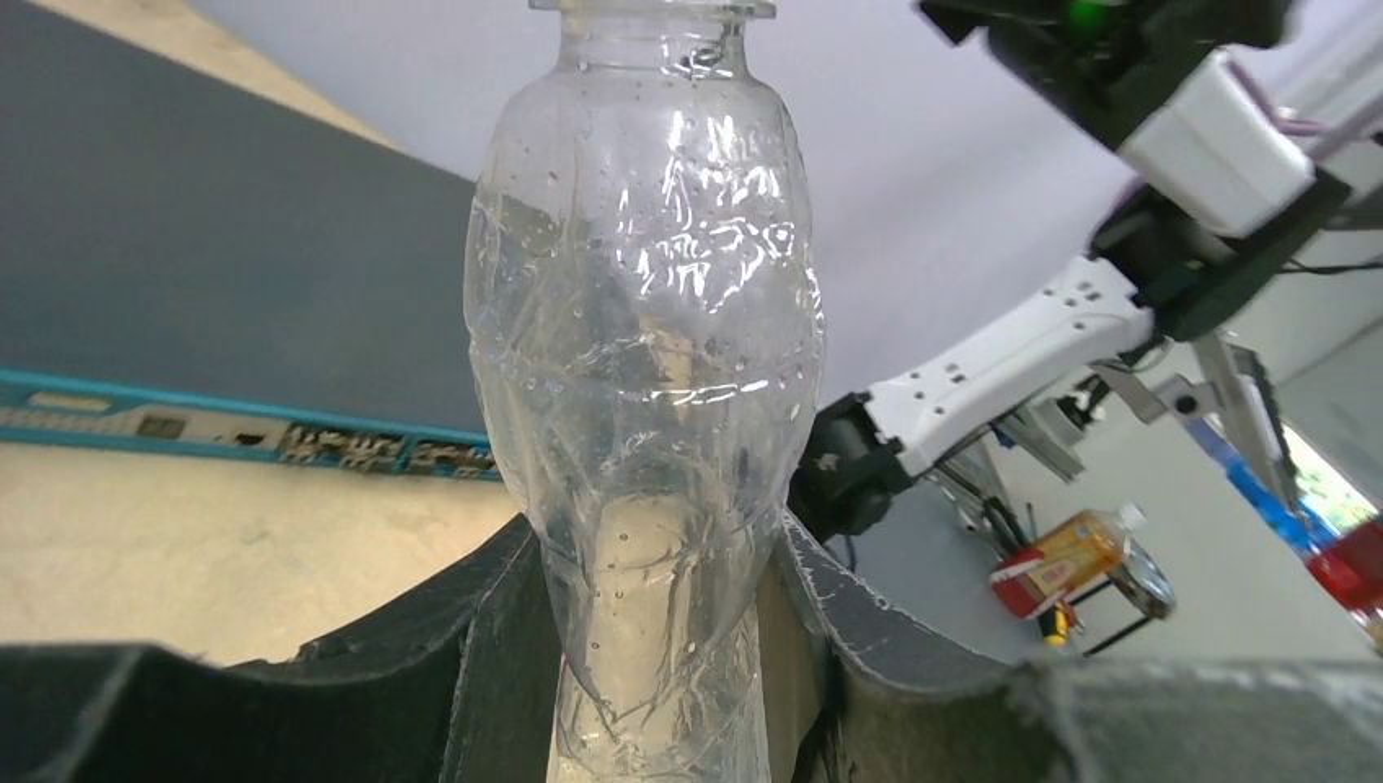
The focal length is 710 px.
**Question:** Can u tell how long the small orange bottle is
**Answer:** 185 millimetres

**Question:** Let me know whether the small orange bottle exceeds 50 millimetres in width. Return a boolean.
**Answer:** True

